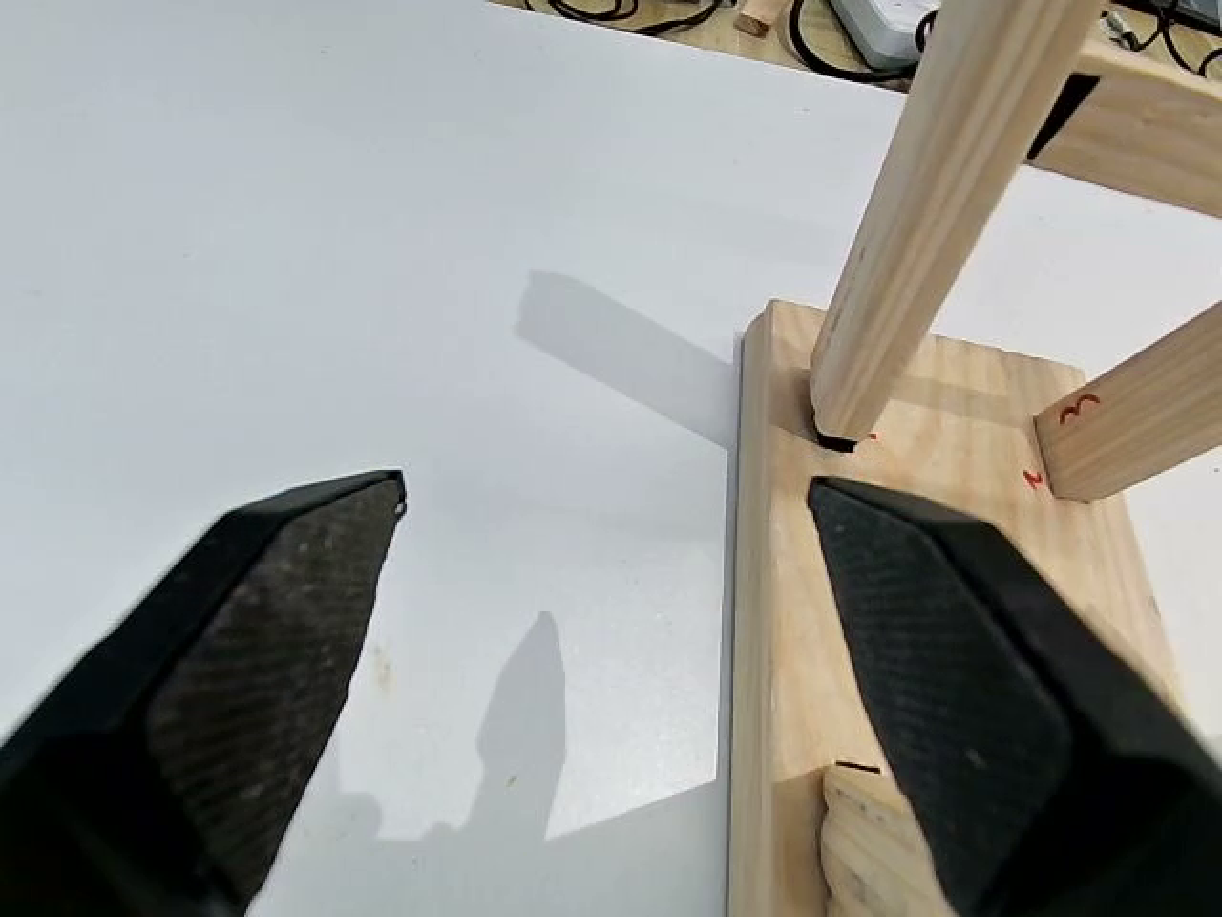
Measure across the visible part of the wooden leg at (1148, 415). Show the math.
Real size: about 3.9 cm
Endpoints: (1119, 367), (1177, 464)
Size in the image = sqrt((1177 - 1119)^2 + (464 - 367)^2) = 113 px
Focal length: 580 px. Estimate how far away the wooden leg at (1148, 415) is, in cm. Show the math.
Depth = focal length * real size / size in the image = 580 * 3.9 / 113 = 20.0 cm
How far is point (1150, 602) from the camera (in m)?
0.203
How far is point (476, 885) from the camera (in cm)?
16.4
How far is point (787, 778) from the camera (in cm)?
16.4
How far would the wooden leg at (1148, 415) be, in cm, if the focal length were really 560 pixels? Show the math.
Depth = focal length * real size / size in the image = 560 * 3.9 / 113 = 19.3 cm
